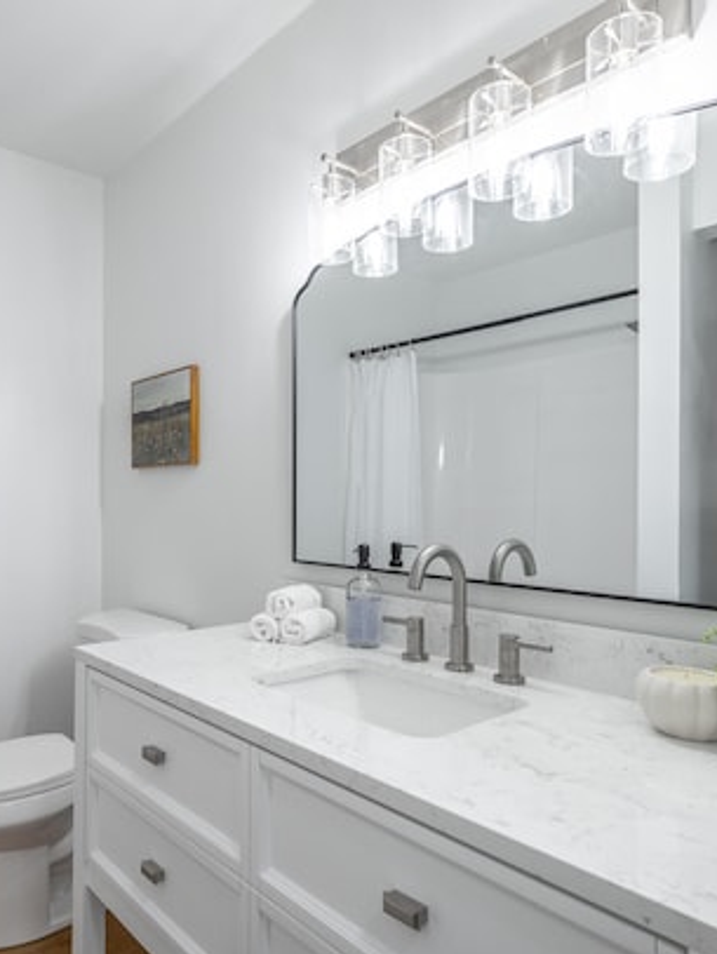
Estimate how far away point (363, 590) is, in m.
1.51
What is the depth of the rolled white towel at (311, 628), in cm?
154.2
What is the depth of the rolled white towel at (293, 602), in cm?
161.0
